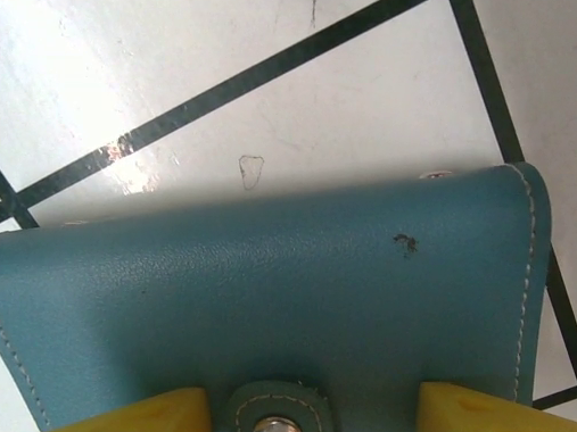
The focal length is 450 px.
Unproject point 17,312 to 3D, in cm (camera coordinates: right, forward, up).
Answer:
(-5.1, 8.4, -1.8)

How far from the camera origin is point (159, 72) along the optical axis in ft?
0.297

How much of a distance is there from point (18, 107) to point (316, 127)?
0.061 meters

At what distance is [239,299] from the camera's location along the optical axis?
0.081 m

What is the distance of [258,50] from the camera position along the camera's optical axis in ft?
0.290

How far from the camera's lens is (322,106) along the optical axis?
91mm

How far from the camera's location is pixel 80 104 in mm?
93

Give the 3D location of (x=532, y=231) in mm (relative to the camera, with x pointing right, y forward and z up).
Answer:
(41, 75, -3)

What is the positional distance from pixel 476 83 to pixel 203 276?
64 millimetres

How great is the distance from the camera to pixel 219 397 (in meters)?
0.088

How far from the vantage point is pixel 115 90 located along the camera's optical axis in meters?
0.092

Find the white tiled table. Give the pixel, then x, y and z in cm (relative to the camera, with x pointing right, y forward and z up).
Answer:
[575, 67], at (5.5, 8.6, 2.9)

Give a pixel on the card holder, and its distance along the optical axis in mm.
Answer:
[257,307], 82 mm

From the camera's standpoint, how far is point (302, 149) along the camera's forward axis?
0.093m

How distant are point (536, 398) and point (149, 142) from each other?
110 mm
